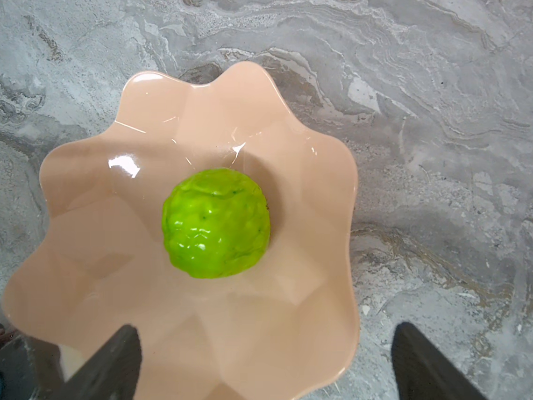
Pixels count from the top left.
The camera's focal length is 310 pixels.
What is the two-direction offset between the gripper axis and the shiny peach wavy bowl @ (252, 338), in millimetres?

left 5 millimetres, down 109 millimetres

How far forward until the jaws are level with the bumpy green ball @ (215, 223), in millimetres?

91 millimetres

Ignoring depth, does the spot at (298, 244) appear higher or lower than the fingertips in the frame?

higher

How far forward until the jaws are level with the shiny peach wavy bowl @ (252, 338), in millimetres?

80 millimetres

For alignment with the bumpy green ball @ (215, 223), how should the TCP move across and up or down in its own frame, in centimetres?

left 2.7 centimetres, down 2.7 centimetres

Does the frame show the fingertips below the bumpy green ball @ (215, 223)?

yes

